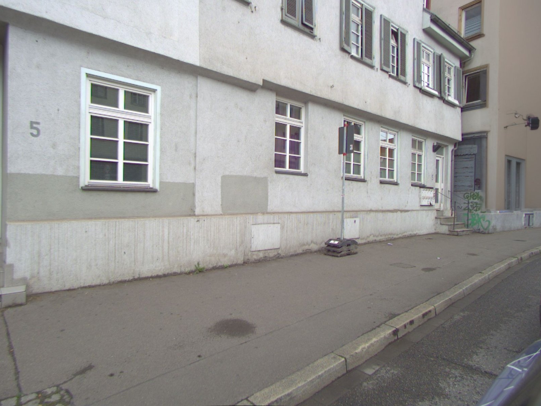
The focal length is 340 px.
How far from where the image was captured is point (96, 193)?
190 inches

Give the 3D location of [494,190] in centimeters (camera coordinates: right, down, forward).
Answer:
(878, -49, 1383)

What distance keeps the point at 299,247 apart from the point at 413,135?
21.7ft

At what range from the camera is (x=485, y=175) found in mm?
14029

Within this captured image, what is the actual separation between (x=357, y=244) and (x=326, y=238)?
753 millimetres

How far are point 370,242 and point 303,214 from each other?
2.92m

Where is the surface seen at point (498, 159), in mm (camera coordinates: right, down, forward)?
(8968, -1643, 13909)

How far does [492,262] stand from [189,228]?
6.48 m

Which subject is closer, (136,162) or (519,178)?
(136,162)

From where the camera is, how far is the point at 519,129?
48.6 ft

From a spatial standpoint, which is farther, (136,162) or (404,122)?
(404,122)

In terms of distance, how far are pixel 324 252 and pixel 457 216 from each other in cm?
848

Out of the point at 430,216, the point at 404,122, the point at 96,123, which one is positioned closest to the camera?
the point at 96,123

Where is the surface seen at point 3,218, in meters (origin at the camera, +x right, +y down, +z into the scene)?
(-3.60, 0.20, 4.30)

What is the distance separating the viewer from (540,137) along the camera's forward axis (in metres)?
15.5

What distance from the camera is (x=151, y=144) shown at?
5505 millimetres

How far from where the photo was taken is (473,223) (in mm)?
14394

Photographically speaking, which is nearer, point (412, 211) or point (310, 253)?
point (310, 253)

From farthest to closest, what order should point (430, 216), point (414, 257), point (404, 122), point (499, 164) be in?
point (499, 164) > point (430, 216) > point (404, 122) > point (414, 257)

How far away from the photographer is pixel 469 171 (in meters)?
14.6

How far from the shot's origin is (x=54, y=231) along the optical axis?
433cm

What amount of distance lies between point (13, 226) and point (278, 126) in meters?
5.51

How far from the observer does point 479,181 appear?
1422cm
